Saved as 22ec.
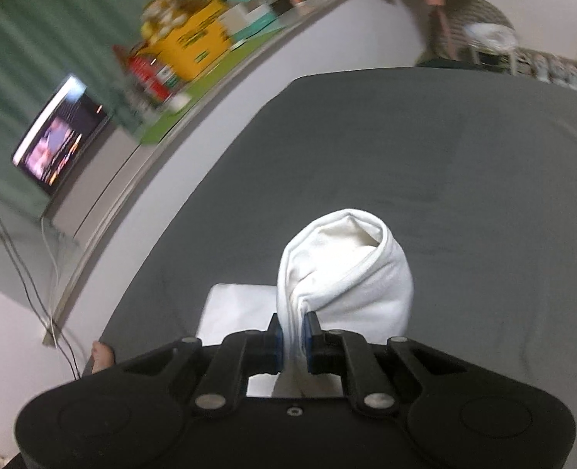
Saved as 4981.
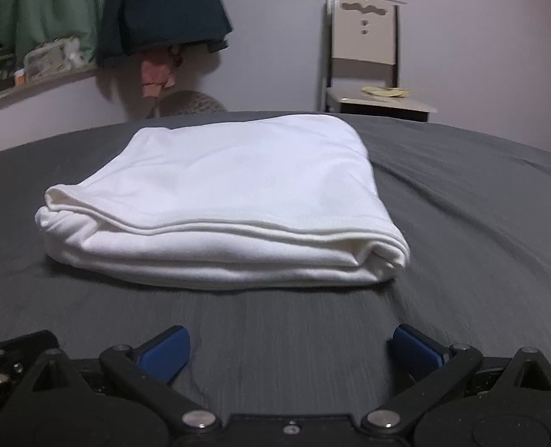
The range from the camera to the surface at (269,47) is 56.9 in.
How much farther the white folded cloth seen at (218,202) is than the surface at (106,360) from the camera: 4.2 in.
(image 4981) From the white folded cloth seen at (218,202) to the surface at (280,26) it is 61.4 in.
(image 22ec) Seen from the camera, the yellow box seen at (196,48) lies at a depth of 33.5 in.
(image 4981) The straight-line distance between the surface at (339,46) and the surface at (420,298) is 61.9 in.
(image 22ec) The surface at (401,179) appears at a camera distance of 14.8 in.
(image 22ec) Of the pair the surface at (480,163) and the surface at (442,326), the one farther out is the surface at (480,163).
